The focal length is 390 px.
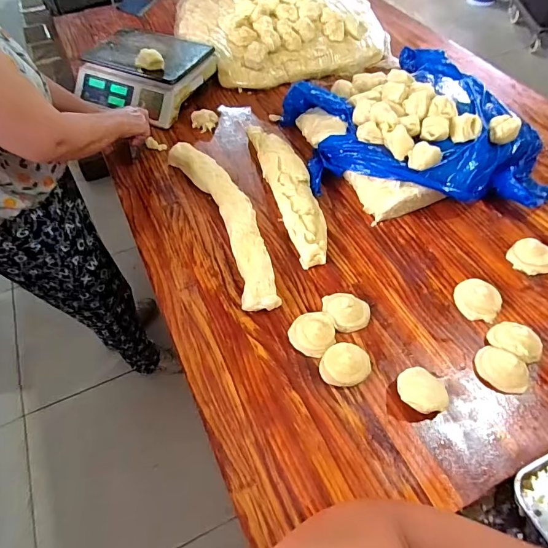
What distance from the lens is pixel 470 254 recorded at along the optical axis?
2.723 feet

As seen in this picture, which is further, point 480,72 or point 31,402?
point 31,402

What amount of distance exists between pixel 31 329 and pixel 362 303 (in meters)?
1.406

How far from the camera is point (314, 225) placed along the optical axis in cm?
82.5

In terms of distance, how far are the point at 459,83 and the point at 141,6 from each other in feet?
4.381

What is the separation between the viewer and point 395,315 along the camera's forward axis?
2.442 feet

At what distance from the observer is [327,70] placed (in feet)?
3.998

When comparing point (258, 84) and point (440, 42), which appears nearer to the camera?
point (258, 84)

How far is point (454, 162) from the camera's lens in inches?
33.89

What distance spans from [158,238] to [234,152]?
339 millimetres

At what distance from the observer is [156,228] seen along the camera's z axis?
891 millimetres

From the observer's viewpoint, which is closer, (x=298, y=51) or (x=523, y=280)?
(x=523, y=280)

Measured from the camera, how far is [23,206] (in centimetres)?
78.0

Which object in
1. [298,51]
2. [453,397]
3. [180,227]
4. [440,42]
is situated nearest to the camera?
[453,397]

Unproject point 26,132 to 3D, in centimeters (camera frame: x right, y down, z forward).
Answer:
(-44.1, -25.3, 70.2)

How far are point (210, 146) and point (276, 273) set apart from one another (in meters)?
0.474

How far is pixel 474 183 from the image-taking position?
85.3cm

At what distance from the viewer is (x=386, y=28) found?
1386 millimetres

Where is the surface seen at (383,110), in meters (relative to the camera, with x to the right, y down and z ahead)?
(0.256, -0.381, 0.918)

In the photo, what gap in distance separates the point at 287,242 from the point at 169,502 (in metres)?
0.945

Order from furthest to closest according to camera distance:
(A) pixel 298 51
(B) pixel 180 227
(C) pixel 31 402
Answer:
(C) pixel 31 402 > (A) pixel 298 51 > (B) pixel 180 227

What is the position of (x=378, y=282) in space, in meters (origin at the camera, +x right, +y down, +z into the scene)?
(0.210, 0.018, 0.788)

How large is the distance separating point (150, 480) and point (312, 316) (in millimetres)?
927
